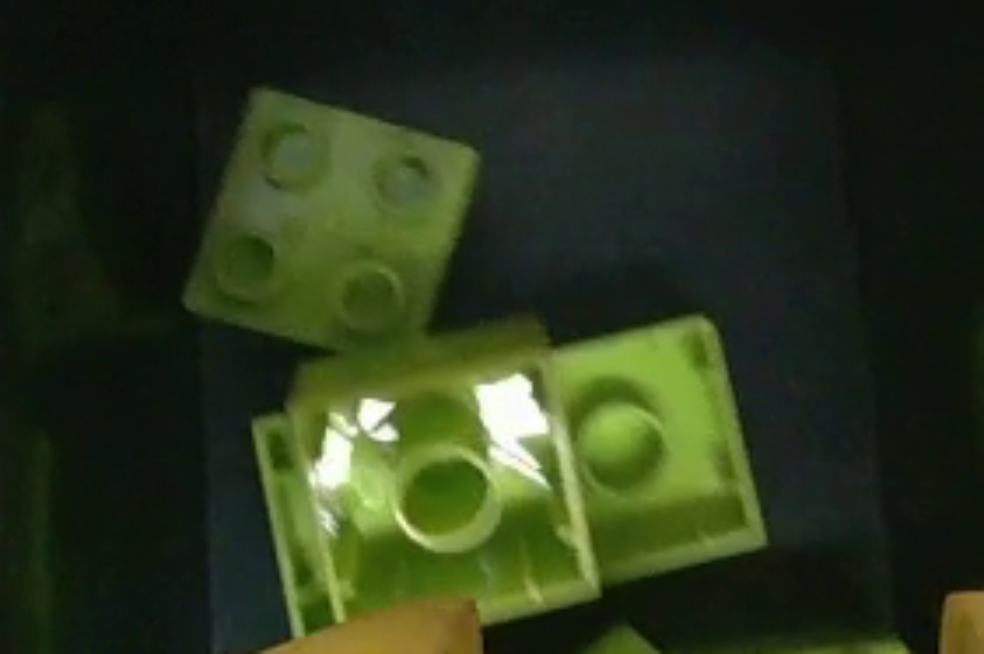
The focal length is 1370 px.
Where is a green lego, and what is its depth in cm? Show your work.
Pixel: (334, 229)
Opposite edges: (221, 196), (446, 265)
Size in pixels = sqrt((446 - 221)^2 + (265 - 196)^2) = 235 px
Actual size ≈ 3.1 cm
Depth = focal length * actual size / size in pixels = 1370 * 3.1 / 235 = 18.1 cm
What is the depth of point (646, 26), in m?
0.213
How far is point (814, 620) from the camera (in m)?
0.201
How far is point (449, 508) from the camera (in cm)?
16.7
